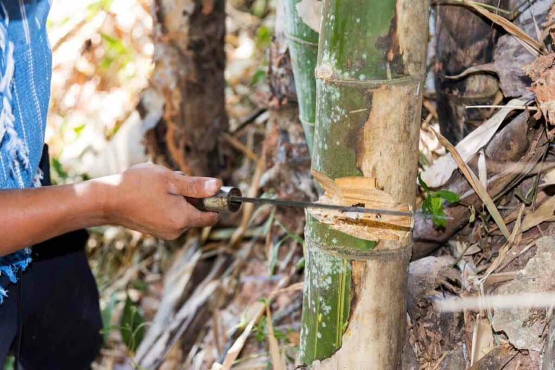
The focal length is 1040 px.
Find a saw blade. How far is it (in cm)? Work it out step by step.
Pixel: (317, 206)
Opposite edges: (229, 198), (412, 214)
Apparent size = sqrt((412 - 229)**2 + (214 - 198)**2) = 184 px
True size ~ 18.9 cm
Depth = focal length * true size / apparent size = 1040 * 18.9 / 184 = 106.8 cm
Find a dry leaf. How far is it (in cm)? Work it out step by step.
Pixel: (466, 146)
Opposite edges: (426, 183), (518, 99)
Apparent size = sqrt((518 - 426)**2 + (183 - 99)**2) = 125 px
True size ~ 14.7 cm
Depth = focal length * true size / apparent size = 1040 * 14.7 / 125 = 122.3 cm
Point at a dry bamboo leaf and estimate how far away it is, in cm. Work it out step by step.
Pixel: (476, 185)
Opposite edges: (434, 130), (509, 235)
Apparent size = sqrt((509 - 434)**2 + (235 - 130)**2) = 129 px
True size ~ 14.9 cm
Depth = focal length * true size / apparent size = 1040 * 14.9 / 129 = 120.1 cm
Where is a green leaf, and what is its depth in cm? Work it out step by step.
Pixel: (131, 325)
Opposite edges: (128, 296), (134, 351)
Apparent size = sqrt((134 - 128)**2 + (351 - 296)**2) = 55 px
True size ~ 9.8 cm
Depth = focal length * true size / apparent size = 1040 * 9.8 / 55 = 185.3 cm
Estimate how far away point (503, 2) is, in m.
1.254
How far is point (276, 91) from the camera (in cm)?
157.0
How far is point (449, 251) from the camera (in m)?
1.313
